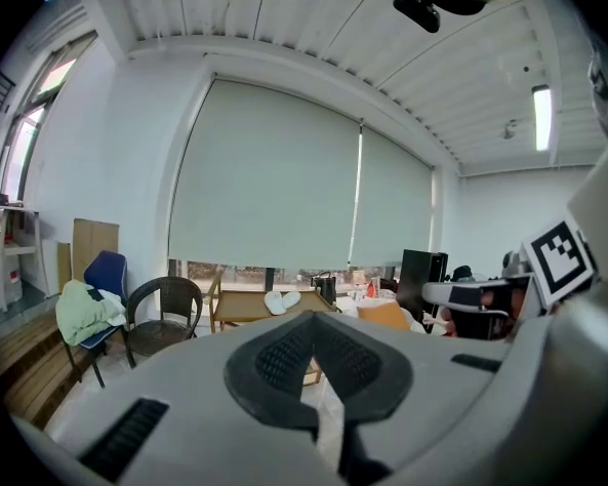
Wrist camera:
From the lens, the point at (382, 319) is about 1241mm away.
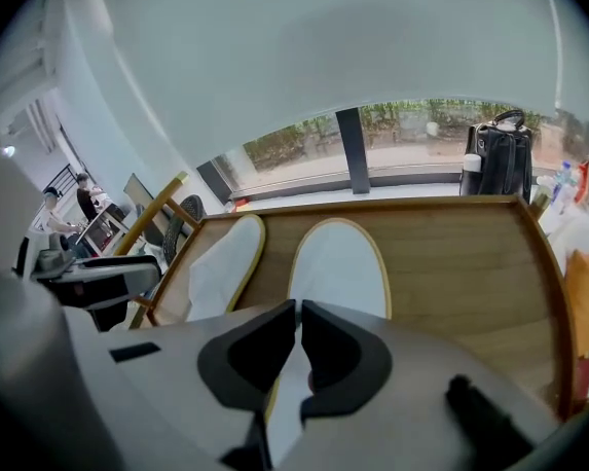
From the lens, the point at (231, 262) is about 227mm away.
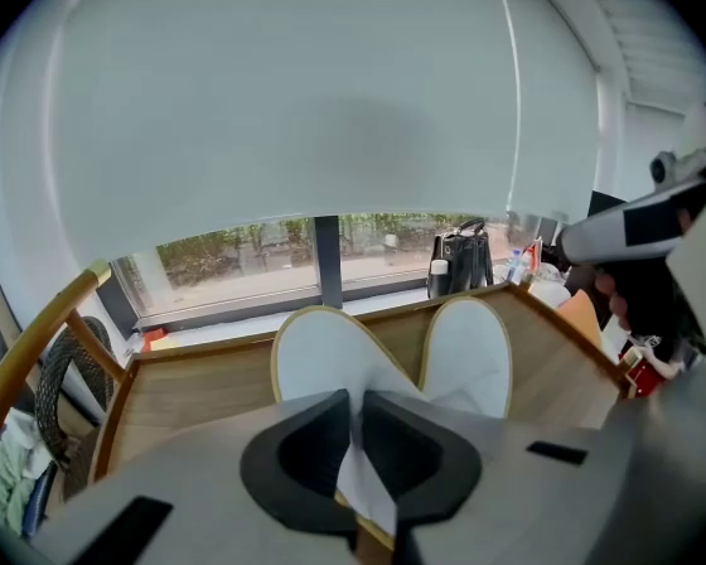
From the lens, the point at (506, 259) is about 1173mm away.
